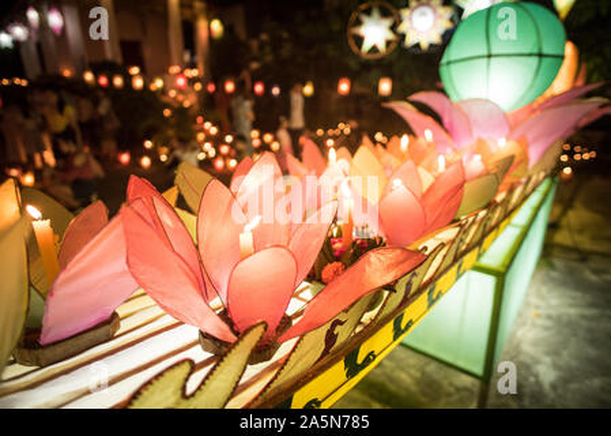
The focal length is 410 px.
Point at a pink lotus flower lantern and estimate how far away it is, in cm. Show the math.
Pixel: (244, 256)
Edges: (127, 240), (413, 267)
Span in pixels = √((413 − 127)² + (267 − 240)²) = 287 px
Physical span ≈ 29.9 cm
Distance from the camera = focal length × physical span / span in pixels = 410 × 29.9 / 287 = 42.7 cm
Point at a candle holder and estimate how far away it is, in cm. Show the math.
Pixel: (63, 346)
Edges: (15, 357), (117, 329)
Span in pixels = √((117 − 15)² + (357 − 329)²) = 106 px
Physical span ≈ 11.2 cm
Distance from the camera = focal length × physical span / span in pixels = 410 × 11.2 / 106 = 43.3 cm
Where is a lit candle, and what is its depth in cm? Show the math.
Pixel: (45, 243)
Edges: (33, 206), (52, 284)
Span in pixels = √((52 − 33)² + (284 − 206)²) = 80 px
Physical span ≈ 8.8 cm
Distance from the camera = focal length × physical span / span in pixels = 410 × 8.8 / 80 = 45.1 cm
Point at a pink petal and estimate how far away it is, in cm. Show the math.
Pixel: (355, 286)
Edges: (278, 339), (418, 252)
Span in pixels = √((418 − 278)² + (339 − 252)²) = 165 px
Physical span ≈ 17.6 cm
Distance from the camera = focal length × physical span / span in pixels = 410 × 17.6 / 165 = 43.7 cm
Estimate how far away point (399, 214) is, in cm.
61.8
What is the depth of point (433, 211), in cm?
67.2
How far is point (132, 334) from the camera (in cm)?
49.3
